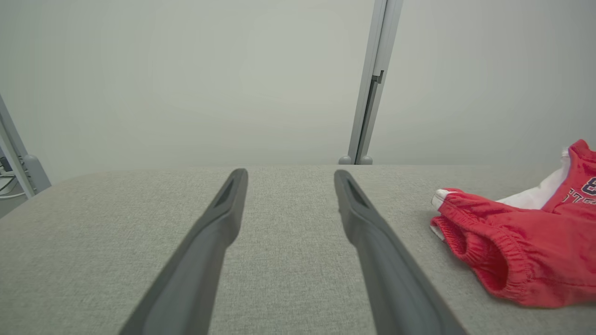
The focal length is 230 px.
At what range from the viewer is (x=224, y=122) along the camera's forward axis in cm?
64.1

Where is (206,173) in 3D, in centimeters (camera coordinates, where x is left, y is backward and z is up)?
(15.0, -37.8, -1.9)

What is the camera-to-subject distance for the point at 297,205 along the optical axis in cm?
30.0

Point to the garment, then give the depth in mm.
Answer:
(521, 251), 179 mm

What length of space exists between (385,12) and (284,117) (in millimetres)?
364

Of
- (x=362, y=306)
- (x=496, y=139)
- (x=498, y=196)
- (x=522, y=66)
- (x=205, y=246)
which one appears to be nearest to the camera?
(x=205, y=246)

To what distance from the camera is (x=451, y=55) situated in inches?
23.43

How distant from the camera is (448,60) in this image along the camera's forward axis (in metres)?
0.602

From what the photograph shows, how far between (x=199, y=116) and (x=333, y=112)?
37.5cm

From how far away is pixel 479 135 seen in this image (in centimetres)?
72.1

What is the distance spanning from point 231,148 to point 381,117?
455 millimetres

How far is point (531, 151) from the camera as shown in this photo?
2.508ft

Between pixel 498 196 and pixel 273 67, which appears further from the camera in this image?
pixel 273 67

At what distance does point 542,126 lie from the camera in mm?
717

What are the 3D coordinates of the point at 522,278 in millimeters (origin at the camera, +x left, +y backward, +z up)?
(-180, -170, -92)

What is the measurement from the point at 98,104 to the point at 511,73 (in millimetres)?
1154

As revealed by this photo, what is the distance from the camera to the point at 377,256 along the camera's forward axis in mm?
65

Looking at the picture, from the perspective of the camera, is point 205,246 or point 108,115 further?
point 108,115
